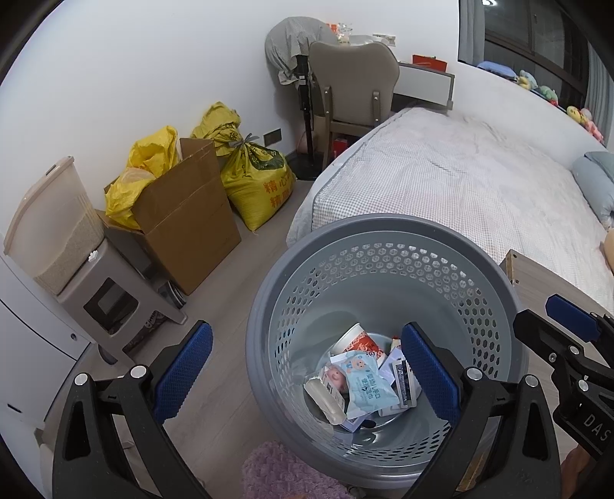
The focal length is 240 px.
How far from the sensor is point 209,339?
10.2 cm

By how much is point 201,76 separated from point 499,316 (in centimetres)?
129.0

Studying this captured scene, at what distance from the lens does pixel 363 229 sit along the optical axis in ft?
0.833

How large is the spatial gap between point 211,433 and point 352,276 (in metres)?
0.766

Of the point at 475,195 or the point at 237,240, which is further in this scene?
the point at 237,240

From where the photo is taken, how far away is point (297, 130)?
1.550 m

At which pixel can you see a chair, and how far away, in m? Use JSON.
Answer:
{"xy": [352, 81], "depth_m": 0.895}

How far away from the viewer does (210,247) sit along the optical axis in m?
0.968

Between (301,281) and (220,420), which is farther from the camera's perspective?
(220,420)

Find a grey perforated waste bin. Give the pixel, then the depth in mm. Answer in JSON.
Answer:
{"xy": [383, 226], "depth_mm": 253}

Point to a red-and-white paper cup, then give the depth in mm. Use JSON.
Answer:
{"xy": [356, 338], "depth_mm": 354}

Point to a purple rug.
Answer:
[280,472]

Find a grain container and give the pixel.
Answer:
[54, 223]

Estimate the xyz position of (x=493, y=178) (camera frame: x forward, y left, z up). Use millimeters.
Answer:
(548, -596, 252)

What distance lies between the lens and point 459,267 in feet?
0.762

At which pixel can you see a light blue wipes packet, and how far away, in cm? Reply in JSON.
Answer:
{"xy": [364, 380], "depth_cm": 28.4}

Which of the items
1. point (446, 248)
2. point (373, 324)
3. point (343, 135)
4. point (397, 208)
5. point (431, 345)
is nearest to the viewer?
point (431, 345)

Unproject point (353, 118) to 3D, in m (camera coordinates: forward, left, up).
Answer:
(1.074, -0.246, 0.735)

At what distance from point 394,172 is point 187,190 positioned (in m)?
0.668

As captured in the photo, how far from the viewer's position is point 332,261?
267 millimetres

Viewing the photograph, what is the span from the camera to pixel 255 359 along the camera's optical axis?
0.159 meters

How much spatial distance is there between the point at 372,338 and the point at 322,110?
1.252 metres

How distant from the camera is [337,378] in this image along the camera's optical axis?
0.321 metres
